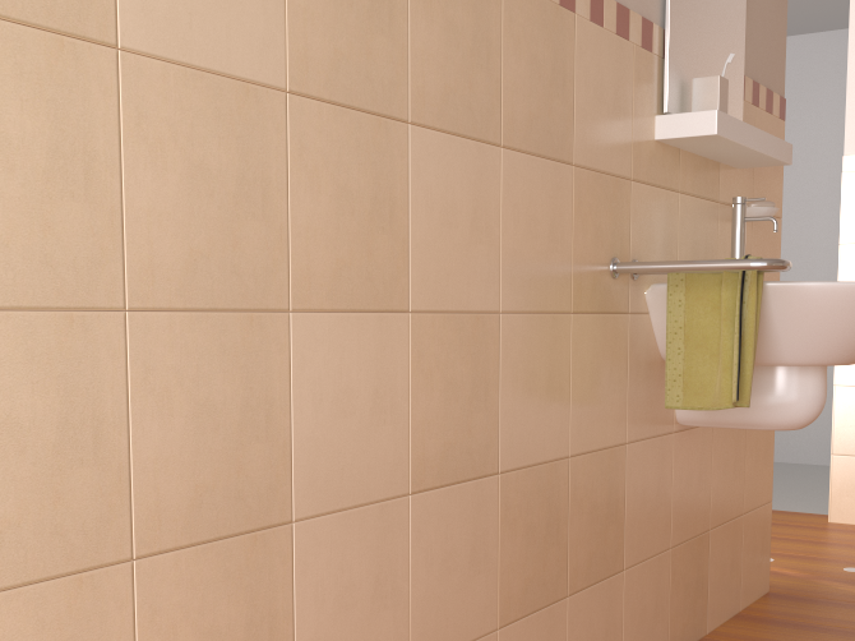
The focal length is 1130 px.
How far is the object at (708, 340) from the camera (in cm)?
224.8
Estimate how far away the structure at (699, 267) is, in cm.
218.8
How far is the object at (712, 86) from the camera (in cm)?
244.2
